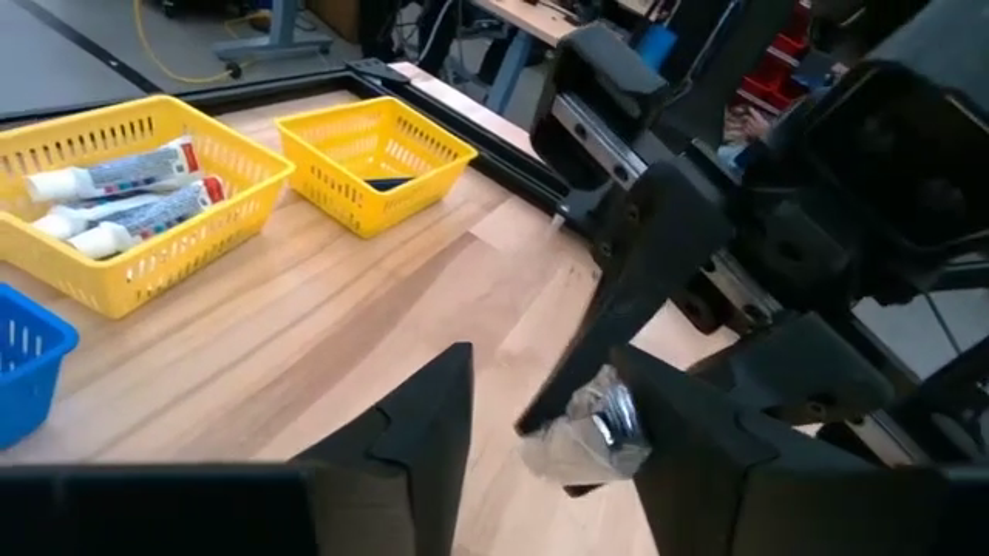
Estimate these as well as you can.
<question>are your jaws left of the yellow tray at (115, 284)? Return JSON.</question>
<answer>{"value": false}</answer>
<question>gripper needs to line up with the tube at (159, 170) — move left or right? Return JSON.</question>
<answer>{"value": "left"}</answer>
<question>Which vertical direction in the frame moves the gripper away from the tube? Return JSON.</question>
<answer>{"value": "down"}</answer>
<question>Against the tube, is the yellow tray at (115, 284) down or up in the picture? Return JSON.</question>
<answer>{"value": "down"}</answer>
